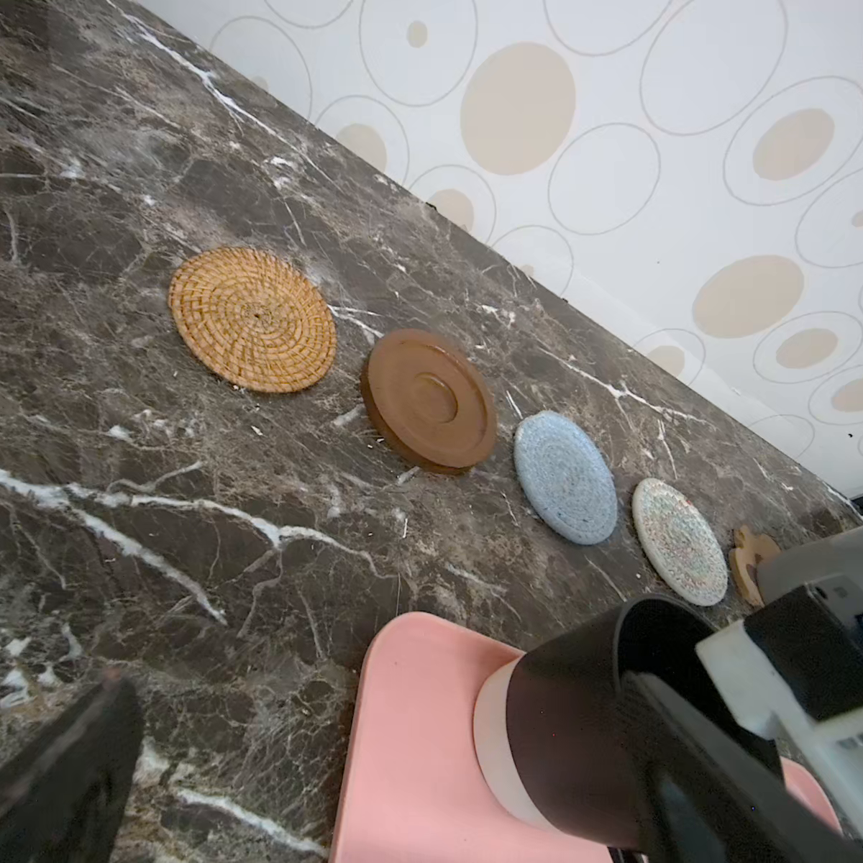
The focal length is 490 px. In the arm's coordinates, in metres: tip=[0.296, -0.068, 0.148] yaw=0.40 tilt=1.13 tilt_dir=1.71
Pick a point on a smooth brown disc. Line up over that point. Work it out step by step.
Smooth brown disc: pixel (430, 405)
Spot straight below the gripper: (204, 754)
Offset right in the image ≈ 0.117 m
Offset up in the image ≈ 0.197 m
Image right, in the arm's axes = (cos(yaw), sin(yaw)) = (cos(0.40), sin(0.40)) = (0.921, 0.389)
Image up, in the arm's axes = (-sin(yaw), cos(yaw)) = (-0.389, 0.921)
Move = offset right · image right + offset up · image up = 0.117 · (0.921, 0.389) + 0.197 · (-0.389, 0.921) = (0.031, 0.227) m
Goal = tip + move = (0.296, -0.068) + (0.031, 0.227) = (0.327, 0.159) m
Distance to move = √(0.031² + 0.227²) = 0.229 m
Lined up to begin with (within 0.02 m)? 0.229 ≥ 0.02, so no
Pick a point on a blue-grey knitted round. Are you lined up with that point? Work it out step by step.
Blue-grey knitted round: pixel (564, 475)
Spot straight below the gripper: (204, 754)
Offset right in the image ≈ 0.243 m
Offset up in the image ≈ 0.179 m
Image right, in the arm's axes = (cos(yaw), sin(yaw)) = (cos(0.40), sin(0.40)) = (0.921, 0.389)
Image up, in the arm's axes = (-sin(yaw), cos(yaw)) = (-0.389, 0.921)
Move = offset right · image right + offset up · image up = 0.243 · (0.921, 0.389) + 0.179 · (-0.389, 0.921) = (0.154, 0.259) m
Goal = tip + move = (0.296, -0.068) + (0.154, 0.259) = (0.450, 0.191) m
Distance to move = √(0.154² + 0.259²) = 0.301 m
Lined up (within 0.02 m)? 0.301 ≥ 0.02, so no
